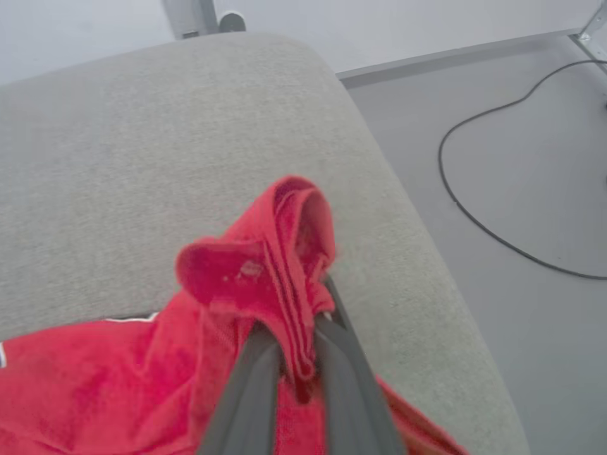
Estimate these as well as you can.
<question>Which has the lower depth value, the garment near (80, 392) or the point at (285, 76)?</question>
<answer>The garment near (80, 392).</answer>
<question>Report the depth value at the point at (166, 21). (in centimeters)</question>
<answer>47.2 centimeters.</answer>
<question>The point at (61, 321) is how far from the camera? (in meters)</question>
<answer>0.192 meters.</answer>
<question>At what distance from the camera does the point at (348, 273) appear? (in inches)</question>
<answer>8.3 inches.</answer>
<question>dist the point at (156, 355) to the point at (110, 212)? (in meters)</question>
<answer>0.131 meters.</answer>
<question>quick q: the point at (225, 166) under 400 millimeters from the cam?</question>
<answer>Yes.</answer>
